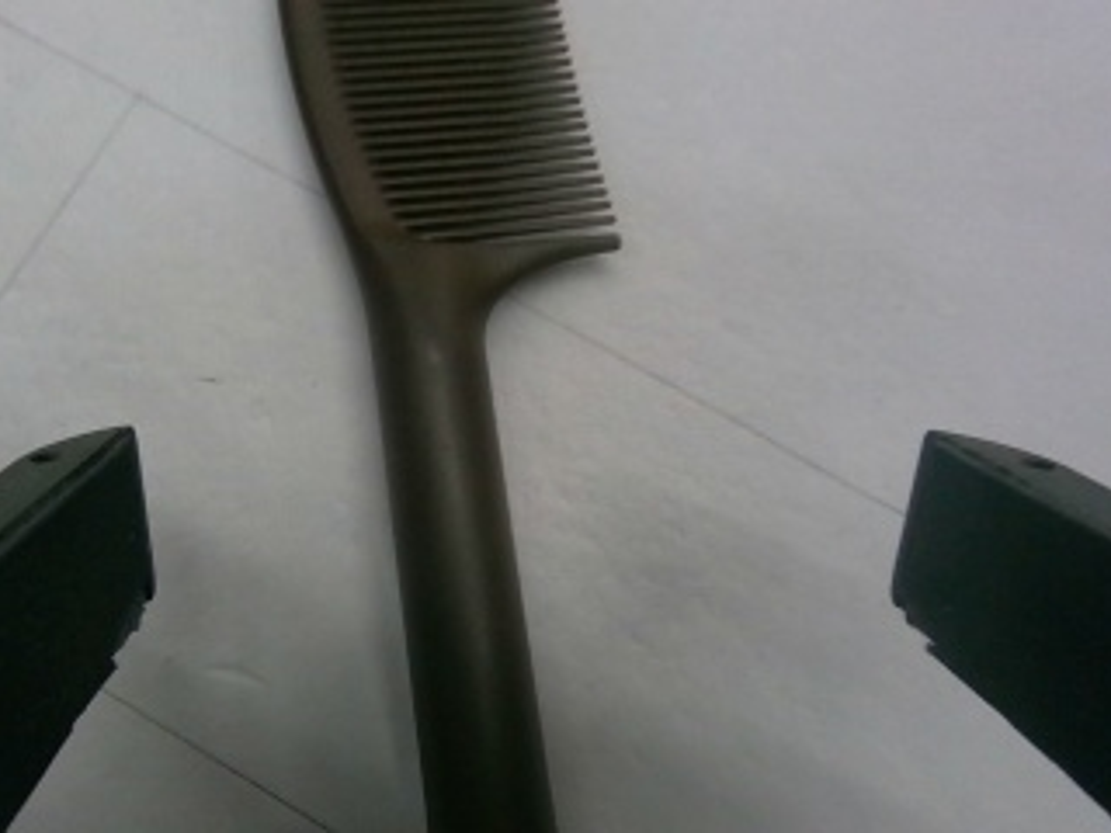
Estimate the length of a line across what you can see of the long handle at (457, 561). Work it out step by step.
Real span ≈ 1.8 cm
Opposite edges: (401, 569), (511, 554)
Span in the image = √((511 - 401)² + (569 - 554)²) = 111 px
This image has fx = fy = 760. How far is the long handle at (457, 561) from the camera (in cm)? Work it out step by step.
Distance from the camera = focal length · real span / span in the image = 760 · 1.8 / 111 = 12.3 cm
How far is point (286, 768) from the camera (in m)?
0.124
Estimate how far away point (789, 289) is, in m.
0.135
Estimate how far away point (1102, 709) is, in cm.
6.7
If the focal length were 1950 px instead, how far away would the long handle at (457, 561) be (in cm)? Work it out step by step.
Distance from the camera = focal length · real span / span in the image = 1950 · 1.8 / 111 = 31.6 cm
